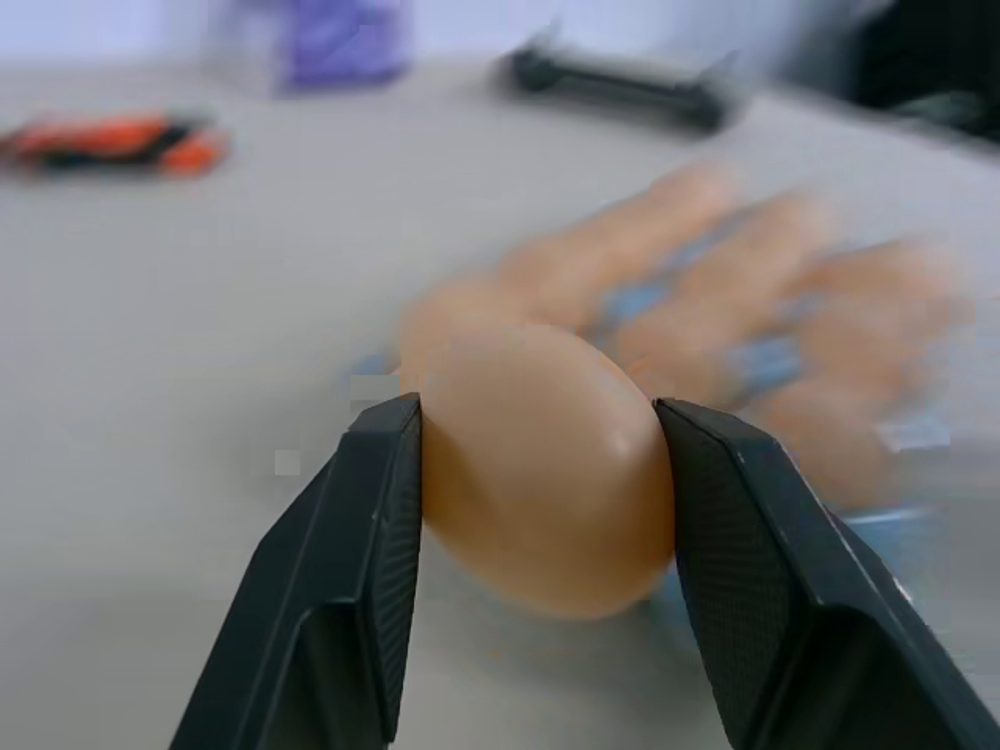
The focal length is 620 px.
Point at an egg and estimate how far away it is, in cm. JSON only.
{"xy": [547, 460], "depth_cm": 8.7}
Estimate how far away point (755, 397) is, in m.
0.181
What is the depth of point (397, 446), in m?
0.079
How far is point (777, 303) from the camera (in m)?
0.219
